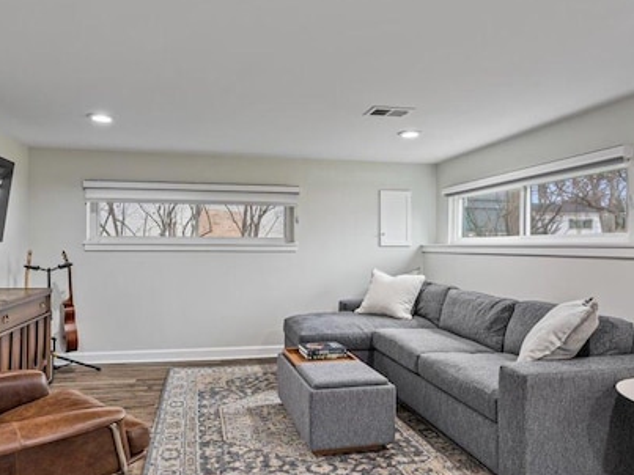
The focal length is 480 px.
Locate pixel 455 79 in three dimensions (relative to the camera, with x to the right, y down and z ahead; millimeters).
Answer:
(792, -913, 2834)

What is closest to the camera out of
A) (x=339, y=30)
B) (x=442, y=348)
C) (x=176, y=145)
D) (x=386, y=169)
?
(x=339, y=30)

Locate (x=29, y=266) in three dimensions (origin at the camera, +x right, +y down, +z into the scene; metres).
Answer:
(-2.66, 0.27, 4.20)

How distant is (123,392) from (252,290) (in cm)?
172

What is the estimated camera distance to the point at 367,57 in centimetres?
249

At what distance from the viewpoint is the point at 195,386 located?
12.8ft

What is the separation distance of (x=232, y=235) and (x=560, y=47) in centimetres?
356

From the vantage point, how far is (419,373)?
3249 millimetres

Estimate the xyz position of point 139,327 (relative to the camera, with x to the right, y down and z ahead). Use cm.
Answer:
(-182, 92, 472)

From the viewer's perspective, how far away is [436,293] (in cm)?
455

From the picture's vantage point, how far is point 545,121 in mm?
3771

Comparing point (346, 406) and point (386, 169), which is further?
point (386, 169)

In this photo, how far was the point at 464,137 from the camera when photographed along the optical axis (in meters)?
4.29

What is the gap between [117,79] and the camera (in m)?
2.73

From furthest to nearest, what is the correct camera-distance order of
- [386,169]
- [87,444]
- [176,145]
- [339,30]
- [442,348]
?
1. [386,169]
2. [176,145]
3. [442,348]
4. [339,30]
5. [87,444]

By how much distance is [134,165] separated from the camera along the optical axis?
4.74 m

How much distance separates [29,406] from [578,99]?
3.62 meters

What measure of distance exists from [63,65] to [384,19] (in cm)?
171

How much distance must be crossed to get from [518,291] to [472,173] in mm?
1406

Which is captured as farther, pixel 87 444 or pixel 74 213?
pixel 74 213

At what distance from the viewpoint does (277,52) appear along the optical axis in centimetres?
240

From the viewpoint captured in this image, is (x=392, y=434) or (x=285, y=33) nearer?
(x=285, y=33)

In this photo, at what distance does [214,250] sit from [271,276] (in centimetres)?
66
